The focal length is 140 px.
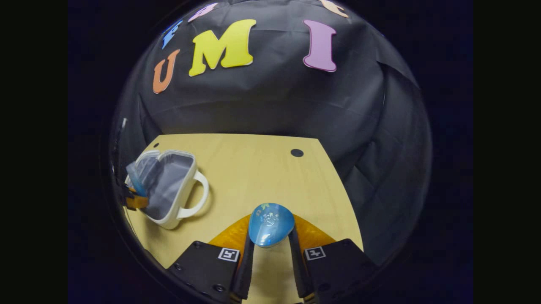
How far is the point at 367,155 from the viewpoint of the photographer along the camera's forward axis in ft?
2.60
